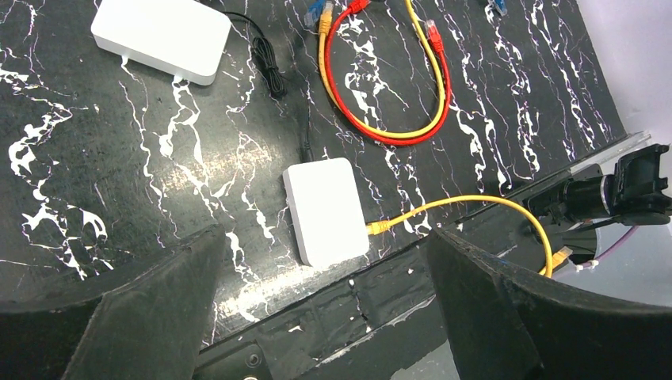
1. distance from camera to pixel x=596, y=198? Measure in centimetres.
Around 46cm.
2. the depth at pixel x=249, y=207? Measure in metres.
0.34m, roughly.
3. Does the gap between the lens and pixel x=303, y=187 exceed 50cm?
no
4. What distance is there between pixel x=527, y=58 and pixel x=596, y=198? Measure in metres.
~0.24m
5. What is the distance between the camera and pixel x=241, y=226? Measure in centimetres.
It's about 33cm away.
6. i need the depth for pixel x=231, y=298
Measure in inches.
13in or so.
